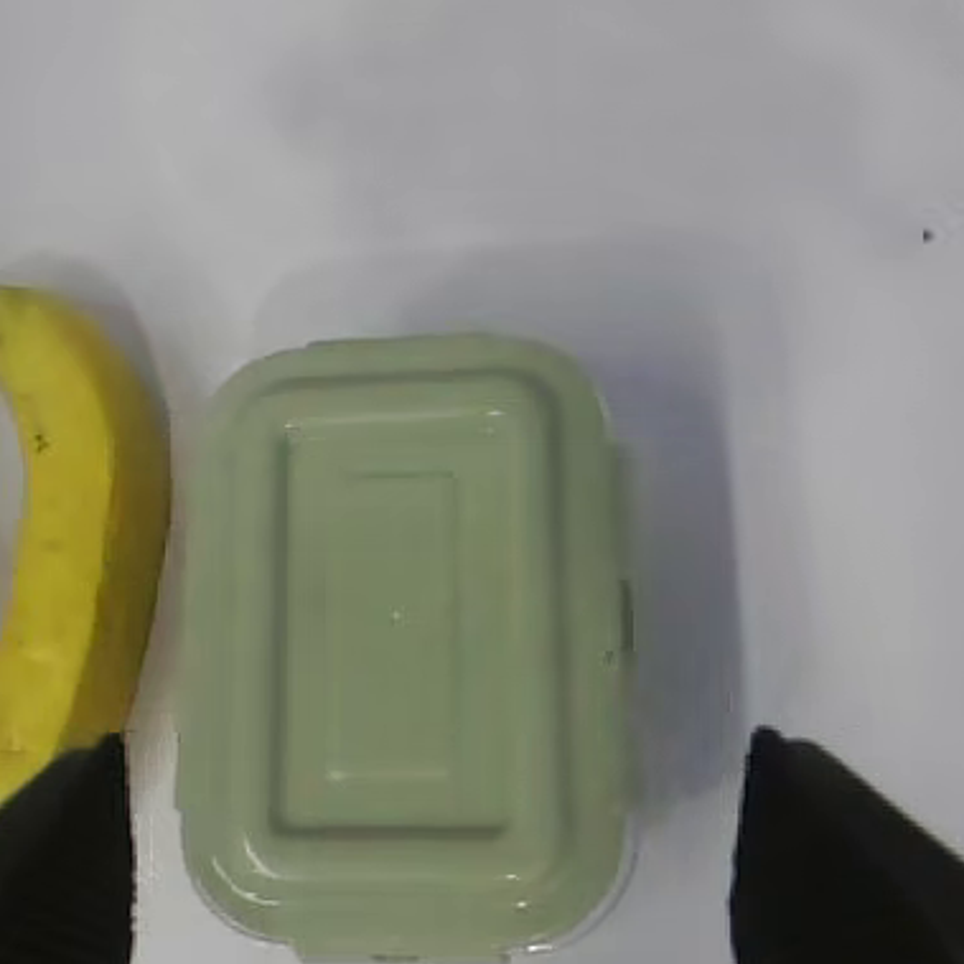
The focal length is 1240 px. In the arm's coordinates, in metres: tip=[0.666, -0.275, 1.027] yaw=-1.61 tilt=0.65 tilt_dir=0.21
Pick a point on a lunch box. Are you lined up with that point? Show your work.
Lunch box: at (398, 639)
Where the gripper would land, going straight down: (548, 819)
Offset right in the image ~ -0.035 m
Offset up in the image ~ 0.042 m
Image right, in the arm's axes = (cos(yaw), sin(yaw)) = (cos(-1.61), sin(-1.61)) = (-0.039, -0.999)
Image up, in the arm's axes = (-sin(yaw), cos(yaw)) = (0.999, -0.039)
Move = offset right * image right + offset up * image up = -0.035 * (-0.039, -0.999) + 0.042 * (0.999, -0.039) = (0.043, 0.033) m
New position = tip + move = (0.666, -0.275) + (0.043, 0.033) = (0.709, -0.242) m
Length of the move = sqrt(0.043**2 + 0.033**2) = 0.054 m
Lined up (within 0.02 m)? 0.054 >= 0.02, so no
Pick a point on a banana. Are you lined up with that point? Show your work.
Banana: at (67, 586)
Where the gripper would land, going straight down: (548, 819)
Offset right in the image ~ -0.129 m
Offset up in the image ~ 0.062 m
Image right, in the arm's axes = (cos(yaw), sin(yaw)) = (cos(-1.61), sin(-1.61)) = (-0.039, -0.999)
Image up, in the arm's axes = (-sin(yaw), cos(yaw)) = (0.999, -0.039)
Move = offset right * image right + offset up * image up = -0.129 * (-0.039, -0.999) + 0.062 * (0.999, -0.039) = (0.067, 0.126) m
New position = tip + move = (0.666, -0.275) + (0.067, 0.126) = (0.733, -0.149) m
Length of the move = sqrt(0.067**2 + 0.126**2) = 0.143 m
Lined up (within 0.02 m)? 0.143 >= 0.02, so no
